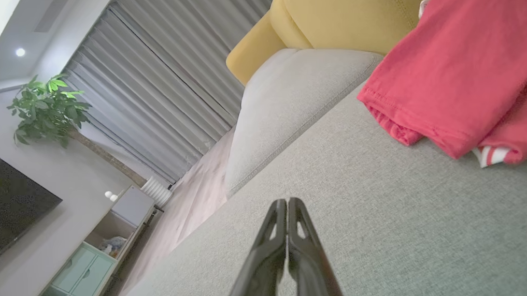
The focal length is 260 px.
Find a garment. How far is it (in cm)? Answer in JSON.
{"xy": [475, 68], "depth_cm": 18.4}
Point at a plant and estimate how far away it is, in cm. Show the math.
Position in the image: (47, 109)
Opposite edges: (22, 142), (67, 90)
Size in pixels = √((67 − 22)² + (142 − 90)²) = 69 px
True size ≈ 73.3 cm
Depth = focal length × true size ÷ size in pixels = 260 × 73.3 ÷ 69 = 276.2 cm
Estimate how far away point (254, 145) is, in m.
0.707
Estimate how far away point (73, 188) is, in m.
2.643
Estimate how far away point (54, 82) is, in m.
2.754
